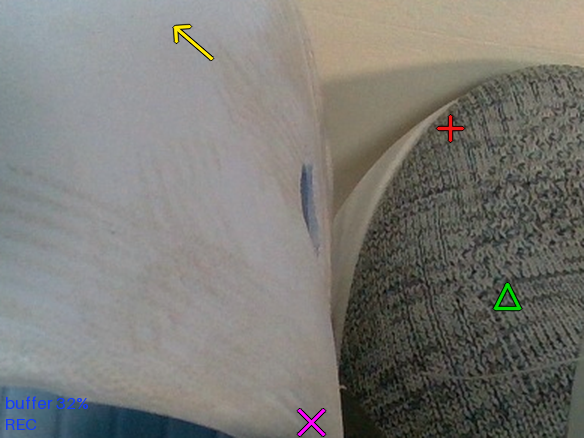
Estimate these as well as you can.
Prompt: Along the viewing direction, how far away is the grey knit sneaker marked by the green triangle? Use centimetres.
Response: About 10.5 cm.

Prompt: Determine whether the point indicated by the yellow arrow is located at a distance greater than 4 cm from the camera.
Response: Yes.

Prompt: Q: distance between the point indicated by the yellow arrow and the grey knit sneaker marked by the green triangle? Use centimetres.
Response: About 7.0 cm.

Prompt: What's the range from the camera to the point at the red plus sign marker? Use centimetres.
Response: About 13.5 cm.

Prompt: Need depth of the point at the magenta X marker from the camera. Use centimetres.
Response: About 7.3 cm.

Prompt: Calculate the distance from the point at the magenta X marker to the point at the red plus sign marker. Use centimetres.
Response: About 8.4 cm.

